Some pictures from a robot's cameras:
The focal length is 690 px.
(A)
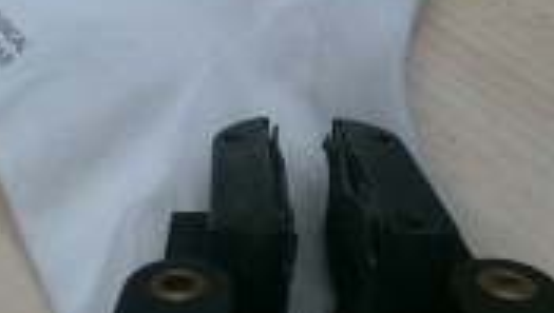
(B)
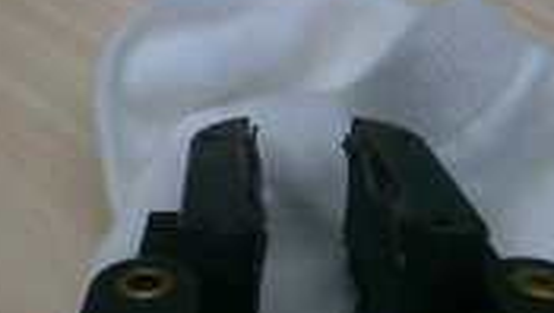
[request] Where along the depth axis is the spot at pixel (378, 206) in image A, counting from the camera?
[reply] 76 millimeters or so.
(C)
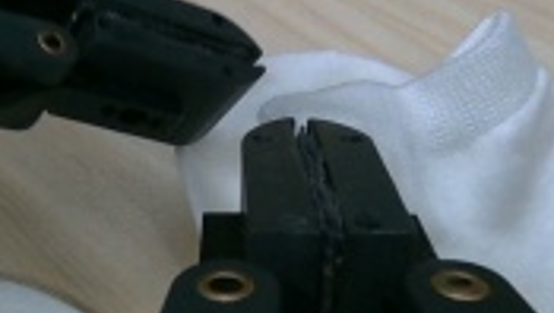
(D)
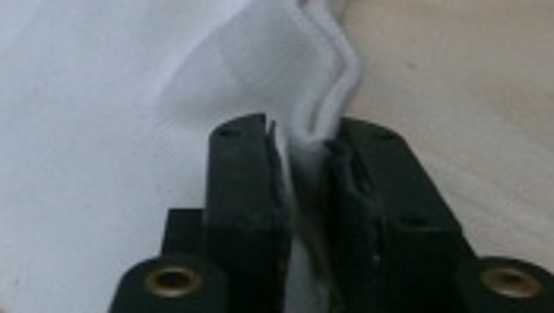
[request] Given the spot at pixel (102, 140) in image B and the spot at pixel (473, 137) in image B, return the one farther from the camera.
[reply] The spot at pixel (102, 140) in image B is the more distant one.
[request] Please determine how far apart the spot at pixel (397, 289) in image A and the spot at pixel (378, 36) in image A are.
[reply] Close to 48 millimeters.
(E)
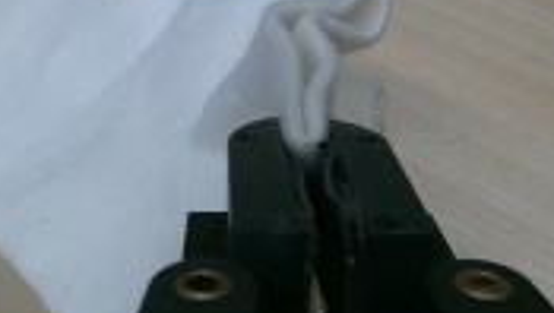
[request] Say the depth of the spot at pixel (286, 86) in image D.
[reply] The spot at pixel (286, 86) in image D sits about 106 millimeters away.
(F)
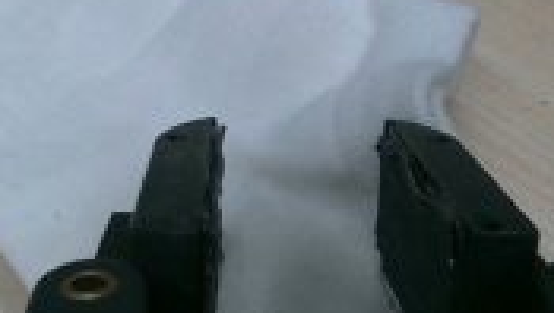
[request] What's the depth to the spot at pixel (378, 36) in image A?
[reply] 108 millimeters from the camera.
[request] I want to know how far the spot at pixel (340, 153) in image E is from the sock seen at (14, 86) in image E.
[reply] 96 millimeters
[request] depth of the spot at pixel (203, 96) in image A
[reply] Somewhere near 106 millimeters.
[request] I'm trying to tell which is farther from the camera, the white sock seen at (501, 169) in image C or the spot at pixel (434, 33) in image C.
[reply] The more distant is the spot at pixel (434, 33) in image C.
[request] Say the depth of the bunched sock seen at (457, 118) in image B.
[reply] Estimated at 96 millimeters.
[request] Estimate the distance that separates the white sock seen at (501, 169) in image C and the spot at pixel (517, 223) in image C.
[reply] About 14 millimeters, straight-line.
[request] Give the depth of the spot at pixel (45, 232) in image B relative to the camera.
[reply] About 124 millimeters from the camera.
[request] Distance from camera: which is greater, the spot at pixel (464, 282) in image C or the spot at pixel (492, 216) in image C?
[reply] I think the spot at pixel (492, 216) in image C.
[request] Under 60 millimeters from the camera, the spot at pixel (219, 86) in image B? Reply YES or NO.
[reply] NO.
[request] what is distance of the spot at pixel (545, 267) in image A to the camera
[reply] I'd estimate 112 millimeters.
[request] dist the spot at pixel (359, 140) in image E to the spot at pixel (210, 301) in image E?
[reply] Somewhere around 39 millimeters.
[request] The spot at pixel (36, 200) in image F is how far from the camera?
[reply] Maybe 114 millimeters.
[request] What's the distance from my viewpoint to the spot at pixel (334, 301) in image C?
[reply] The camera is 78 millimeters from the spot at pixel (334, 301) in image C.
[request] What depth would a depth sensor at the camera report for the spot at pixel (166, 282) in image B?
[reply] About 69 millimeters.
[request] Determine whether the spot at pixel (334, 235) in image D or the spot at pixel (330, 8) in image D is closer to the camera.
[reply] Should be the spot at pixel (334, 235) in image D.
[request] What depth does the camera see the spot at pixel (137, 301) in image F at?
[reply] I'd say 65 millimeters.
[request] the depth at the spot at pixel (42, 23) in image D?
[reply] It's roughly 120 millimeters from the lens.
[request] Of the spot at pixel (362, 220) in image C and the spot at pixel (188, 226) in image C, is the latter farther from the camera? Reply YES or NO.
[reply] YES.
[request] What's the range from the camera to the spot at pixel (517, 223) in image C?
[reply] Roughly 160 millimeters from the viewpoint.
